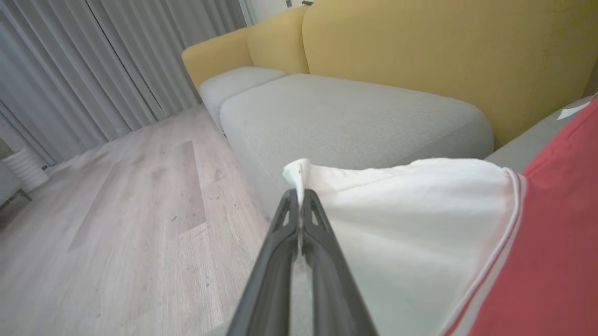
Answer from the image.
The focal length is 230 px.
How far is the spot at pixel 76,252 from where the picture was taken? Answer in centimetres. 106.5
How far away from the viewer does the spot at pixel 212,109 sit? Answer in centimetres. 158.1
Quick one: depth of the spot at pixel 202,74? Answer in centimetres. 235.1
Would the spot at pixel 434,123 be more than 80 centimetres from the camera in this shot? No
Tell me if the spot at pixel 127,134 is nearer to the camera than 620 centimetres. Yes
